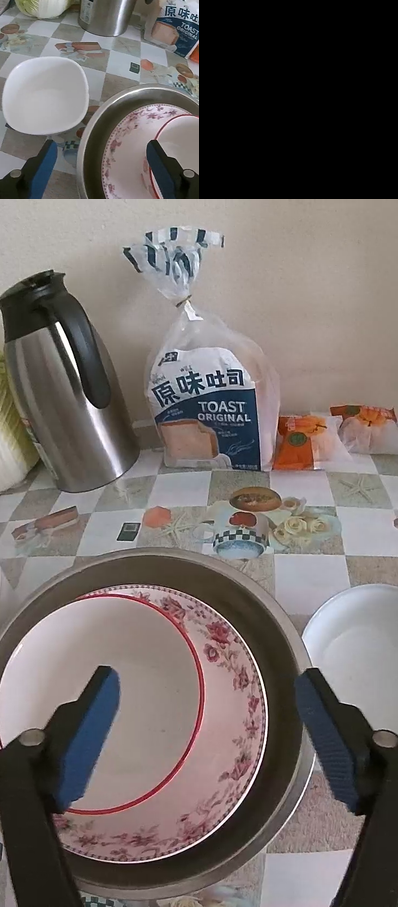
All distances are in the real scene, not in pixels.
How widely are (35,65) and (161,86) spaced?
0.19 m

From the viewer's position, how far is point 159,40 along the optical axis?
341mm

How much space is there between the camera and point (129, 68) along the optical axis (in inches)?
12.07

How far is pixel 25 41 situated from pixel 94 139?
0.26m

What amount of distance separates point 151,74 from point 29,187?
29.9cm

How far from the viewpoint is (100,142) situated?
178 mm

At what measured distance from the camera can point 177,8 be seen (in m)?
0.26

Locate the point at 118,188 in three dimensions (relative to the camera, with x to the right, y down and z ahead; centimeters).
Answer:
(2.3, 10.7, 16.7)

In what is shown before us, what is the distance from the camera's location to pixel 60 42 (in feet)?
1.03

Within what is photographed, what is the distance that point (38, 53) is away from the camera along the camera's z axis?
29.1 centimetres

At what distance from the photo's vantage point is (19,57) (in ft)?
0.92

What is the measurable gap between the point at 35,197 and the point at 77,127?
6.76 inches

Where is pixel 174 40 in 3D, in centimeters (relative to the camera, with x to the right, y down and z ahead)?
(17.7, -14.0, 32.6)

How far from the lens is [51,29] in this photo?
33.1 centimetres

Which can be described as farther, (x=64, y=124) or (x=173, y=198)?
(x=64, y=124)

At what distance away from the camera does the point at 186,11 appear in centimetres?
25.5

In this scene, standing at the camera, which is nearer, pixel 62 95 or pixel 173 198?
pixel 173 198

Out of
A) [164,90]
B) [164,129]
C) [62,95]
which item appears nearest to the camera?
[164,129]

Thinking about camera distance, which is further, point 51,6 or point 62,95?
point 51,6

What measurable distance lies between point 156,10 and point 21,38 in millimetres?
303

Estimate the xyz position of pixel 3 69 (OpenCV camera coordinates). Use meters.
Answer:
(-0.185, -0.059, 0.261)

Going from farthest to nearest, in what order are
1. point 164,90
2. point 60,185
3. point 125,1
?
point 125,1 > point 164,90 > point 60,185

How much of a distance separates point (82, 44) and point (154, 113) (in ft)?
0.68
